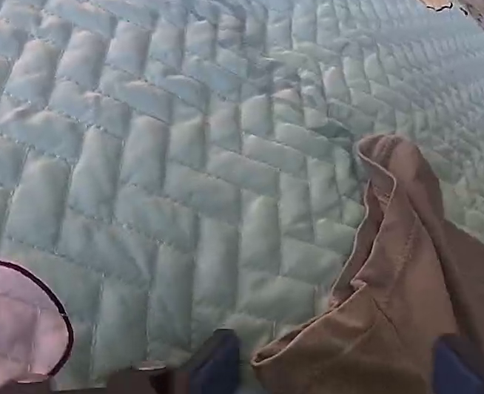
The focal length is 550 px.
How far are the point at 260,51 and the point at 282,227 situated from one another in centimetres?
10.0

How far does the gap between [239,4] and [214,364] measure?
0.202 m

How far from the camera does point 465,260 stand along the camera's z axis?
24.1cm

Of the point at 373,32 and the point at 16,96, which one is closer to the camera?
the point at 16,96

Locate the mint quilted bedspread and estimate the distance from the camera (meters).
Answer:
[85, 4], 0.202 meters

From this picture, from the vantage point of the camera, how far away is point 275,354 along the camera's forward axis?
0.152 m

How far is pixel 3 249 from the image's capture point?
0.132m

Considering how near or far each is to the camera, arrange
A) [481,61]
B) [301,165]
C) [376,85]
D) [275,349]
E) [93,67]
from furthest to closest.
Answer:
[481,61] → [376,85] → [301,165] → [93,67] → [275,349]

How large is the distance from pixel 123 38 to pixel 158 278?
100mm

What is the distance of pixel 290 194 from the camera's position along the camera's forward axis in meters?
0.204

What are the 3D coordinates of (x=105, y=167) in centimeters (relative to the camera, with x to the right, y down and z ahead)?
(-4.2, -0.9, 16.6)

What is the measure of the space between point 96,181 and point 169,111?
4.7 cm

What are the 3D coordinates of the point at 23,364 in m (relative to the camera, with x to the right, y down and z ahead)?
(-0.053, 0.038, 0.119)

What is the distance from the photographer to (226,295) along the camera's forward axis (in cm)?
16.3

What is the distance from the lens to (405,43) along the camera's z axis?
1.184ft

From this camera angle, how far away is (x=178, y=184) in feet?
0.582

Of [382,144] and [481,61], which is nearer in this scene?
[382,144]

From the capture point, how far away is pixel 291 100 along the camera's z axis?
242 mm
